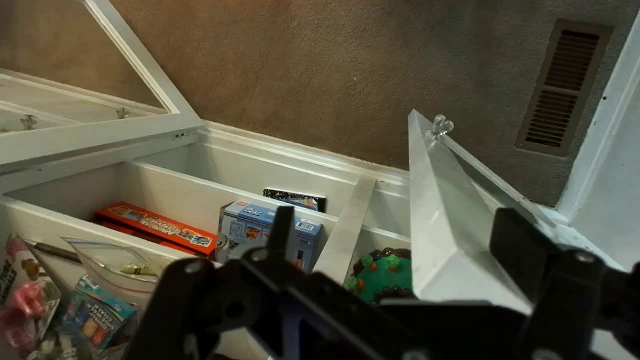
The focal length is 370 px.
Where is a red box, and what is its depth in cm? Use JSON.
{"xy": [138, 219], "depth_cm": 80.1}
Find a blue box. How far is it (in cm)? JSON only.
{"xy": [245, 224], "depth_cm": 72.6}
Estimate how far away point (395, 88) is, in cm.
105.4
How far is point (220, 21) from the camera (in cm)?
111.0
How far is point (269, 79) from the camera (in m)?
1.122
